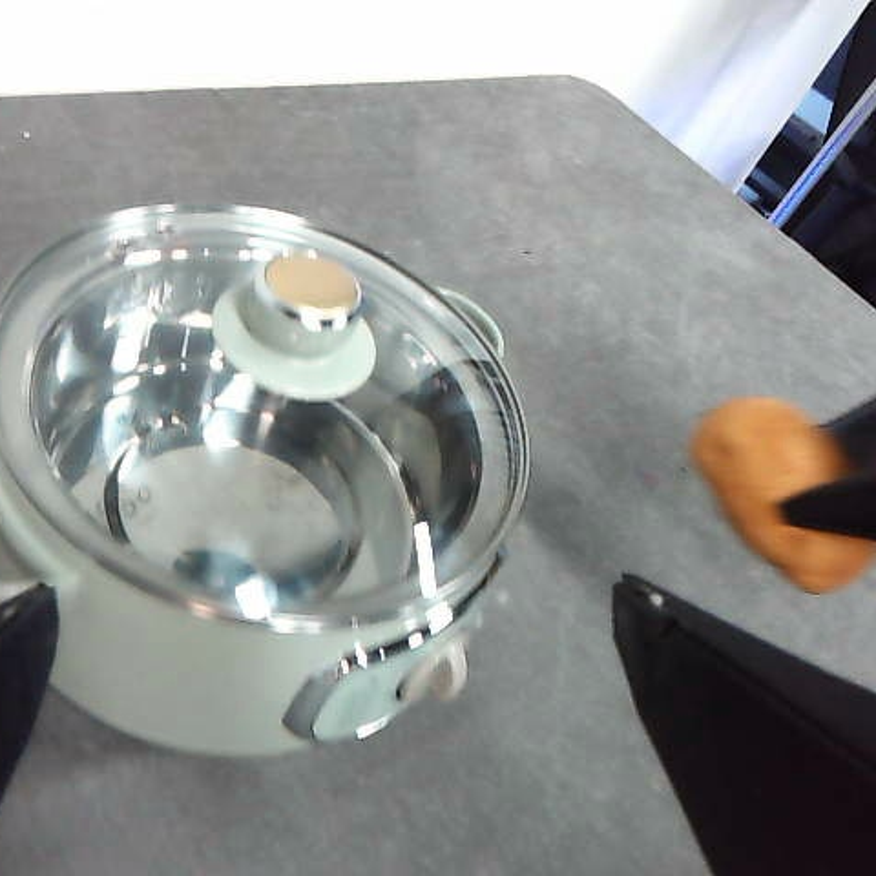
<question>I need the approach-axis distance from the fingertips to the potato at (778, 484). (in inches)</question>
<answer>Around 6.2 inches forward.</answer>
<question>In this picture, the potato at (778, 484) is left of the gripper or right?</question>
<answer>Right, I think.</answer>
<question>How big is the sideways gap from the hand to the pot at (230, 548), and which way (inches)?</question>
<answer>From here, 2.2 inches left.</answer>
